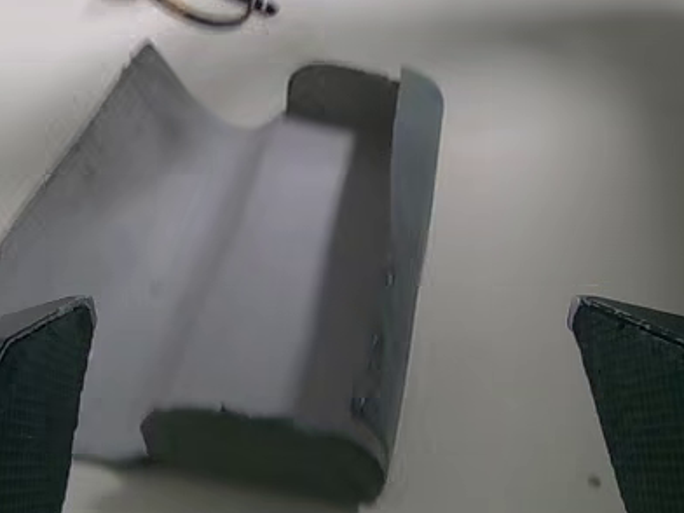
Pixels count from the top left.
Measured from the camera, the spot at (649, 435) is 8.7 cm away.
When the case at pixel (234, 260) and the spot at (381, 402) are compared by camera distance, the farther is the case at pixel (234, 260).
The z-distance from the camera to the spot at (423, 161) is 22.6 cm.
